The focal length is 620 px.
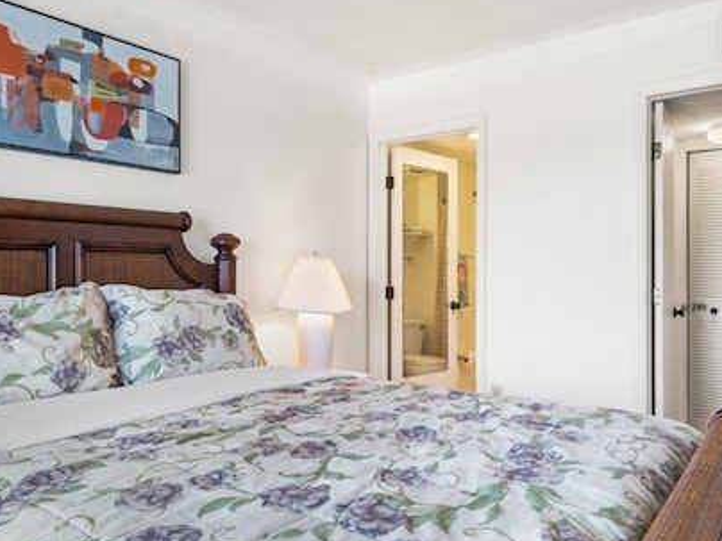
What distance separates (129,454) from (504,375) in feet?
8.64

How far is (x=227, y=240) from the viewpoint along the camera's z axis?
9.89 ft

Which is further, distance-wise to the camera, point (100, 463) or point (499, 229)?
point (499, 229)

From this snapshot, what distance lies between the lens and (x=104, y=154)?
2645 mm

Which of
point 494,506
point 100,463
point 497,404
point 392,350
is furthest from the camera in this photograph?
point 392,350

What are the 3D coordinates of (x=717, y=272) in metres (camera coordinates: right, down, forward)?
(2.47, 0.01, 4.24)

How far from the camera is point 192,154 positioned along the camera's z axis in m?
3.05

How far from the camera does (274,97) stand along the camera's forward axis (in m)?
3.50

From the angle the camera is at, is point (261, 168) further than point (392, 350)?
No

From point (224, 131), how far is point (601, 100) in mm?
1995

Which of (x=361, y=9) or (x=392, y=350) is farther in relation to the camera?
(x=392, y=350)

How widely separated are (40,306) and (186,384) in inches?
21.5

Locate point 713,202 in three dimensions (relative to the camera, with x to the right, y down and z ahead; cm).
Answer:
(245, -47, 425)

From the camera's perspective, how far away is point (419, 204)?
223 inches

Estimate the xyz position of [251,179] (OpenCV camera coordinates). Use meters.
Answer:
(-0.60, -0.50, 3.36)

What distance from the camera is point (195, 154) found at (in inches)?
121

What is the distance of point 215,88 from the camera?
10.4 feet

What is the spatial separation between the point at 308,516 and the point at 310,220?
9.26ft

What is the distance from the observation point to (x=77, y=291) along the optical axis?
2.22 m

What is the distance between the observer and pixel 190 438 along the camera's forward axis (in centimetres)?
148

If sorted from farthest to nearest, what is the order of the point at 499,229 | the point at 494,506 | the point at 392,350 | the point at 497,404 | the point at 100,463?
the point at 392,350 > the point at 499,229 > the point at 497,404 > the point at 100,463 > the point at 494,506

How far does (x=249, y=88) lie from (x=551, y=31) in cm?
166

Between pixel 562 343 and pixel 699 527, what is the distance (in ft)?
8.35
